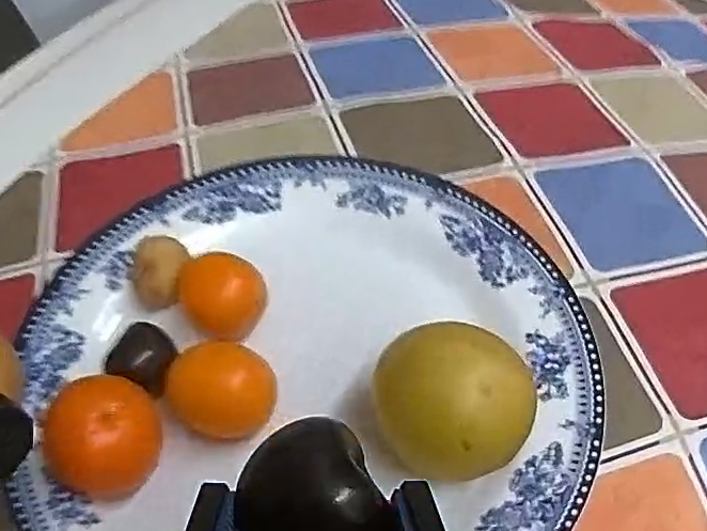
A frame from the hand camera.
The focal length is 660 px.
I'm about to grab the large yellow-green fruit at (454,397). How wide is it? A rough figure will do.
Approximately 0.05 metres.
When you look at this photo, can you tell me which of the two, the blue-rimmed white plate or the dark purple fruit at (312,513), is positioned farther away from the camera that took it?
Looks like the blue-rimmed white plate.
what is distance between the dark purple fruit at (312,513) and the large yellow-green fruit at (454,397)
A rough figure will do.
Somewhere around 0.08 metres.
